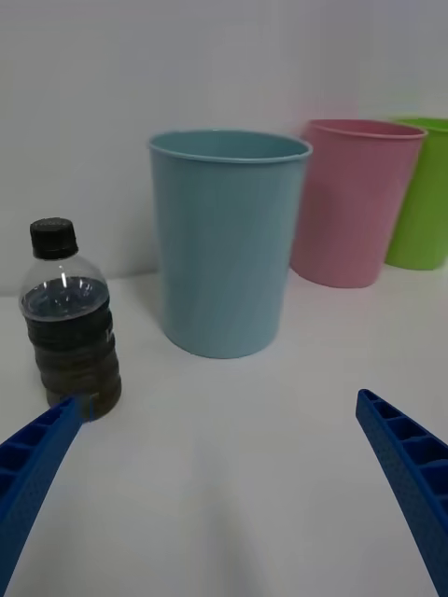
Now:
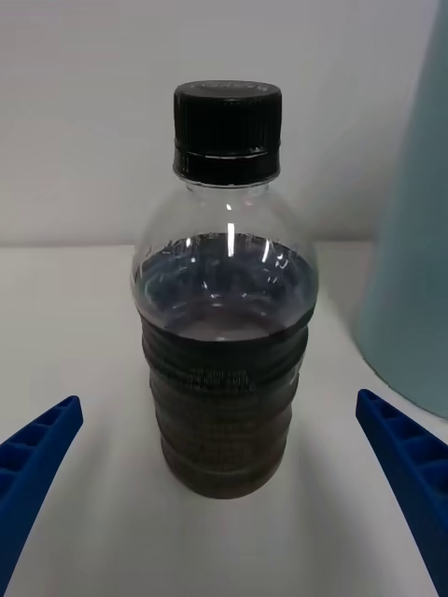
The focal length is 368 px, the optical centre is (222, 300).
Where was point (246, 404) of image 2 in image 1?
[86, 352]
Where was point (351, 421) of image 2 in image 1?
[161, 369]
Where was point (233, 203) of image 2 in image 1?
[62, 265]
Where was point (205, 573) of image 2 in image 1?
[85, 452]
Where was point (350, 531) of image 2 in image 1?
[159, 415]
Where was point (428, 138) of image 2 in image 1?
[159, 219]
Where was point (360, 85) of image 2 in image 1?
[140, 178]
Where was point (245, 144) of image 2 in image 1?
[61, 244]
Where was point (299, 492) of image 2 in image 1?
[133, 407]
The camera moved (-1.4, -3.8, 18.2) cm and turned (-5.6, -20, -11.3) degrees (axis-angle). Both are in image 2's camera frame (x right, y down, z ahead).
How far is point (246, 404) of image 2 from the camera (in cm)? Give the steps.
Same point in image 1: (86, 352)
Lens distortion: small
Without the rotation = (86, 352) rotated by (5.6, 20, 11.3) degrees = (216, 300)
Parallax in y = 300 - 404 = -104 px
Pixels from centre = 300 - 300 = 0 px
Depth = (focal length * move down - pixels from centre * move ahead) / parallax = (368 * (-3.8) - 0 * 18.2) / (-104) = (-1398.4 - 0) / (-104) = -1398.4 / (-104) = 13.4 cm
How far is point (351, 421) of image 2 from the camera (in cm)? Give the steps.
Same point in image 1: (161, 369)
Lens distortion: small
Without the rotation = (161, 369) rotated by (5.6, 20, 11.3) degrees = (281, 332)
Parallax in y = 332 - 421 = -89 px
Pixels from centre = 332 - 300 = 32 px
Depth = (focal length * move down - pixels from centre * move ahead) / parallax = (368 * (-3.8) - 32 * 18.2) / (-89) = (-1398.4 - 582.4) / (-89) = -1980.8 / (-89) = 22.3 cm
